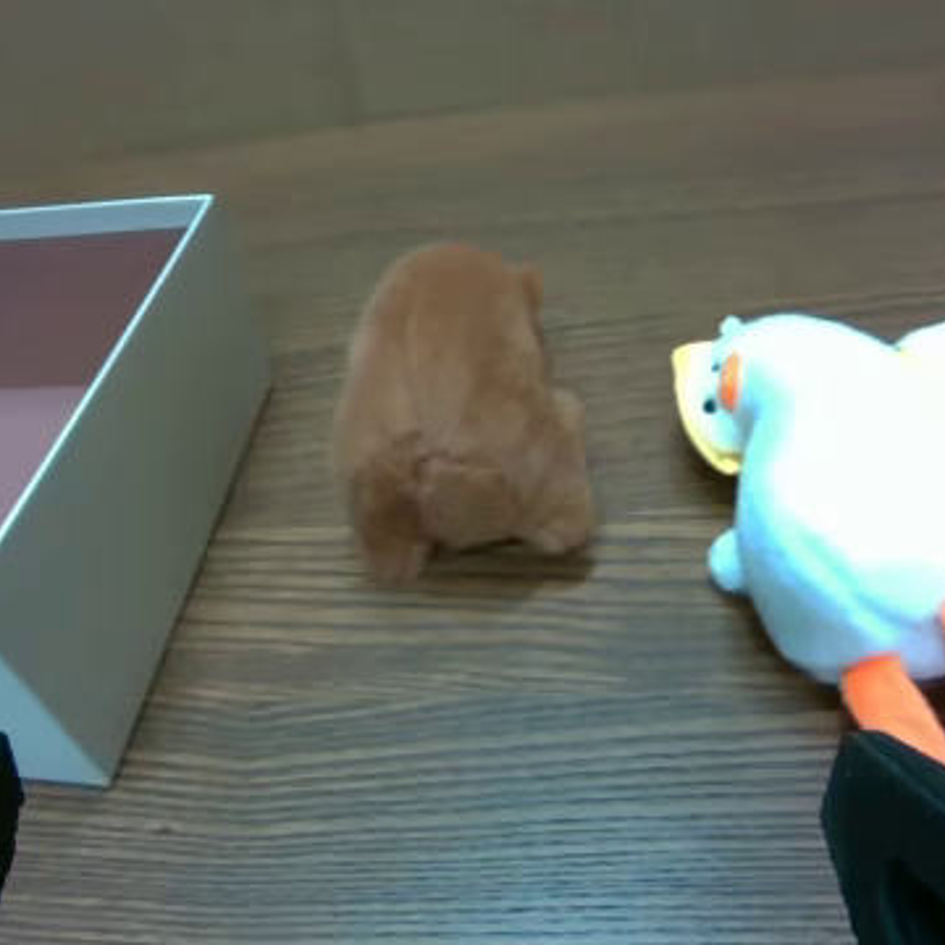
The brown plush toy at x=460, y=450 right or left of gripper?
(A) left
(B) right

B

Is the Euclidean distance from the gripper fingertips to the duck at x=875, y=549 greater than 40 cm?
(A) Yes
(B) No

B

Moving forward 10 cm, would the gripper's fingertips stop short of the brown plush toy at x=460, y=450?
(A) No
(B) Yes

B

